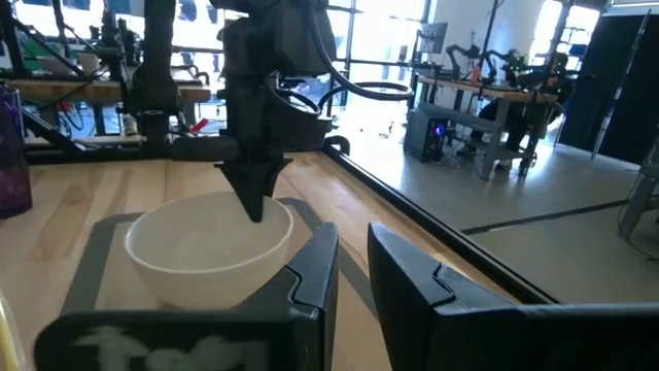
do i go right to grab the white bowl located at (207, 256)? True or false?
False.
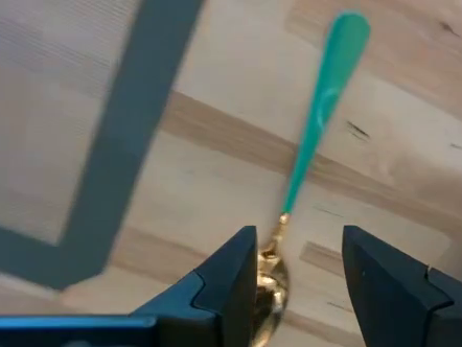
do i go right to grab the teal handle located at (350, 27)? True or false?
True.
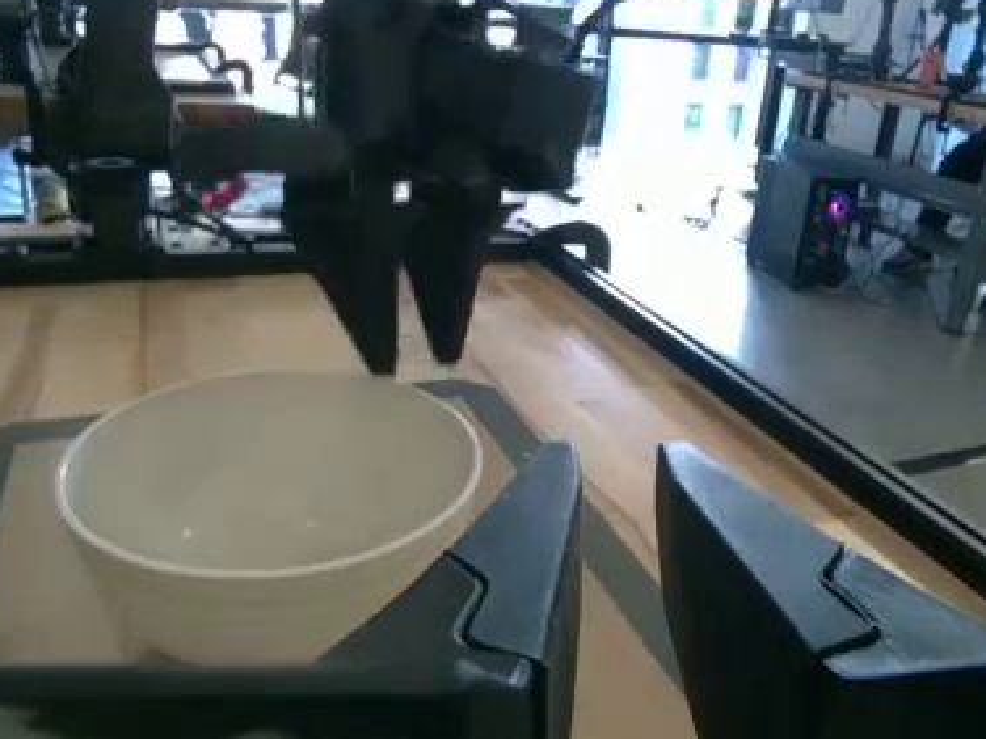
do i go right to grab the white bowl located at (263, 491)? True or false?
False.
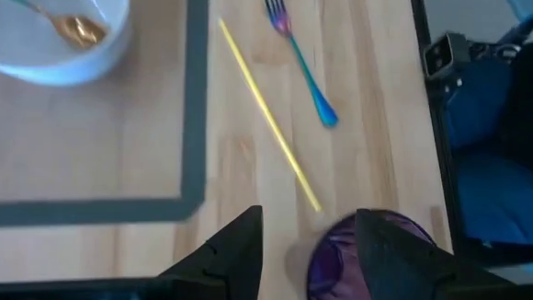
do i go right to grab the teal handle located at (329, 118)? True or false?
True.
